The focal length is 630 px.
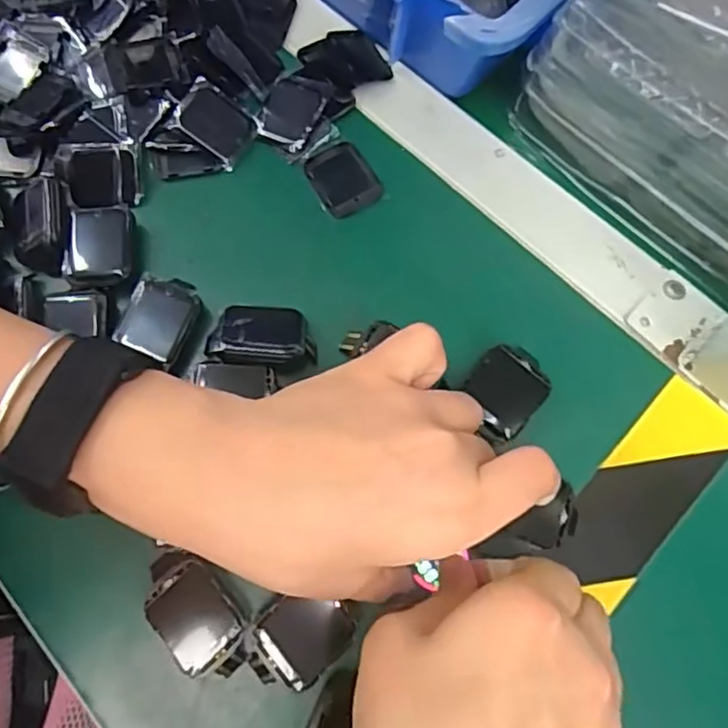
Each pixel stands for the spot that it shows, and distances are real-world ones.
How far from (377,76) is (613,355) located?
0.643 ft

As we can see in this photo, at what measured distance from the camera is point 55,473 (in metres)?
0.19

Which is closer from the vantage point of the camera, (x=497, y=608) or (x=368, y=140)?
(x=497, y=608)

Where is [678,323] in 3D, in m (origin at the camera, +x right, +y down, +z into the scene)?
(0.152, -0.025, 0.344)

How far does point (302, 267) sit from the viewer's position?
338mm

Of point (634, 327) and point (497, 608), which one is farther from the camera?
point (634, 327)

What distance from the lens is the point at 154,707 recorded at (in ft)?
0.93

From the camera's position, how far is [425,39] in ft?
1.09

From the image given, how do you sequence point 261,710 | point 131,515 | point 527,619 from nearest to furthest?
point 131,515 → point 527,619 → point 261,710

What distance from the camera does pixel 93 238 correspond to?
30.4 cm

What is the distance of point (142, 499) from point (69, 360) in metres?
0.05

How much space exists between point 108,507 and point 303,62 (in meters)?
0.27

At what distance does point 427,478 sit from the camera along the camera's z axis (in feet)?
0.71

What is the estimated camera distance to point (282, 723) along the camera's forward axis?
291 millimetres

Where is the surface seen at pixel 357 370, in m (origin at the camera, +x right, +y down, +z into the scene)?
(-0.004, 0.001, 0.241)

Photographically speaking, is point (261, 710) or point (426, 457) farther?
point (261, 710)

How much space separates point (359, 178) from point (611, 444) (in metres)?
0.18

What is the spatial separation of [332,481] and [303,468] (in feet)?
0.03

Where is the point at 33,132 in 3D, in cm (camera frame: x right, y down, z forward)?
(-18.1, -12.7, 30.5)

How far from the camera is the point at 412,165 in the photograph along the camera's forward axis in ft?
1.14

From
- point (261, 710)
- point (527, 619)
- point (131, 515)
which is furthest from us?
point (261, 710)

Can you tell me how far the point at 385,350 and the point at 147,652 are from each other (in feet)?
0.57

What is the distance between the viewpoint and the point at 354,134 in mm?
344
